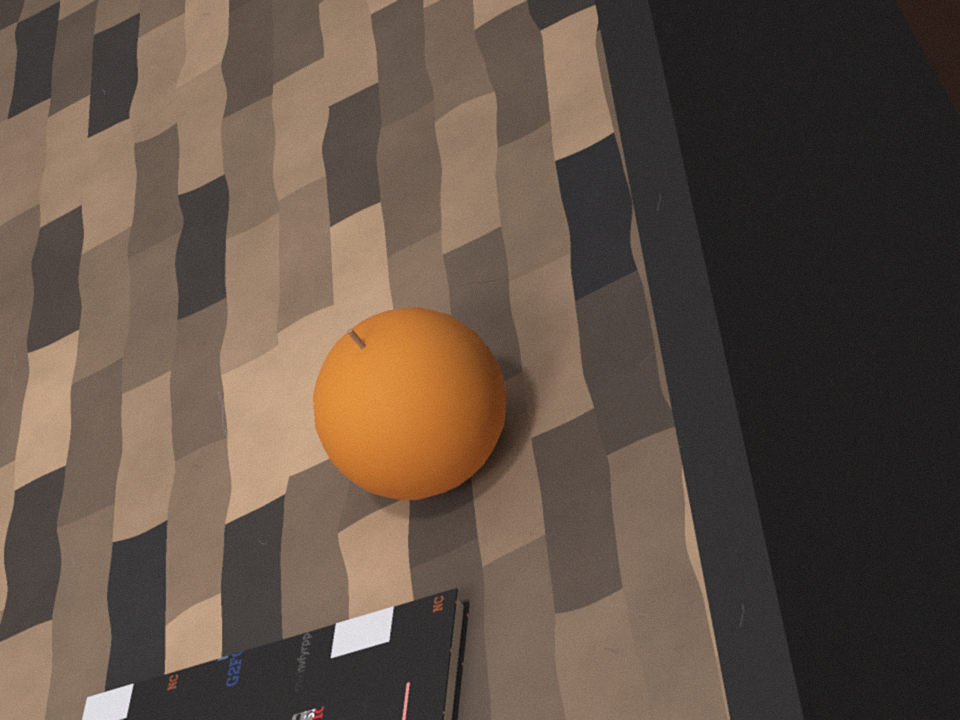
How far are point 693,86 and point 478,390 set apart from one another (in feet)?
0.519

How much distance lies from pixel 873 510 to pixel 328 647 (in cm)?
23.6

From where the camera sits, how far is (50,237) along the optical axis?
1.353 m

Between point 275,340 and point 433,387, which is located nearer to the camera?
point 433,387

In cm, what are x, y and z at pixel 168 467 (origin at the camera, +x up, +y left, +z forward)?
(-4.9, 14.1, 116.5)

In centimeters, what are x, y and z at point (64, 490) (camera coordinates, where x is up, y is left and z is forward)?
(-6.1, 19.3, 119.5)

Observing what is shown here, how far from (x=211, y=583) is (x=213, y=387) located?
12.5 centimetres

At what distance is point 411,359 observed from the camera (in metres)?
1.011

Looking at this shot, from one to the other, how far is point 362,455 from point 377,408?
0.021 meters

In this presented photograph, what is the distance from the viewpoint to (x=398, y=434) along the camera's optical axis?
1.008 metres

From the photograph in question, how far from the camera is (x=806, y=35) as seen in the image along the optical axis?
4.280 feet

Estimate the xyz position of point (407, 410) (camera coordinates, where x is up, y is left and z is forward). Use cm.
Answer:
(-2.0, 2.8, 100.6)

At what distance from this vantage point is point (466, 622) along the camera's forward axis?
99.7cm

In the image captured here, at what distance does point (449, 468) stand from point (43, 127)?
0.506 meters

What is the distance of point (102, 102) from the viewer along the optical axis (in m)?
1.420

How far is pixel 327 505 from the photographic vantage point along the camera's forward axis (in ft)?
3.571

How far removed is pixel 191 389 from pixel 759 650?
0.544 m

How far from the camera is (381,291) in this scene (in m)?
1.169

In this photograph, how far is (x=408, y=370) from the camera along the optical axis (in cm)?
100.9

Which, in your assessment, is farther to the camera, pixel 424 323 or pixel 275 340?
pixel 275 340
